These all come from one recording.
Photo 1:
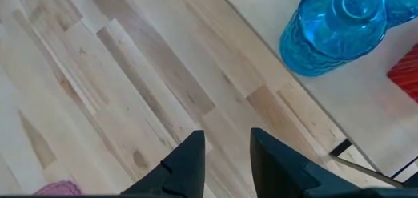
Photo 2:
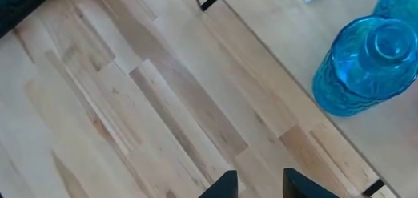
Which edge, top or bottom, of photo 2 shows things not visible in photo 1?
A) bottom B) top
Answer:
B) top
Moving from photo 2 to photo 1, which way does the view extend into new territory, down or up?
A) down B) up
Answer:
A) down
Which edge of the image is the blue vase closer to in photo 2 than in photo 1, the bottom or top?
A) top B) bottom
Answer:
B) bottom
